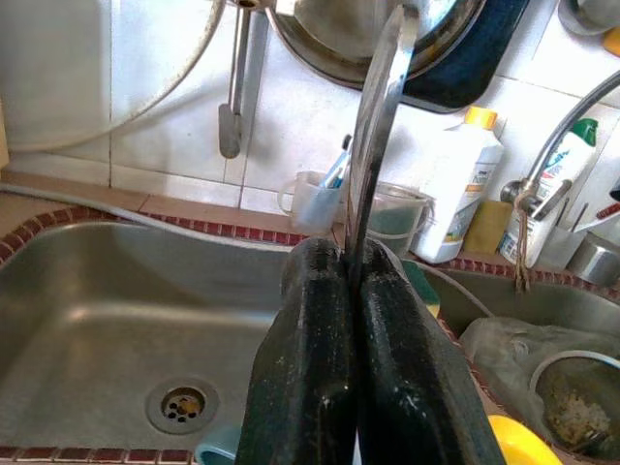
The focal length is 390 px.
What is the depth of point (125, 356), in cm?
51.4
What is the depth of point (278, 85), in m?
0.542
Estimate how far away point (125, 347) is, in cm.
52.4
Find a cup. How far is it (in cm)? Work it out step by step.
Position in the image: (315, 205)
Opposite edges: (297, 232), (317, 173)
Size in pixels = sqrt((317 - 297)^2 + (232 - 173)^2) = 62 px
True size ≈ 9.2 cm
Distance = focal length * true size / size in pixels = 390 * 9.2 / 62 = 57.9 cm
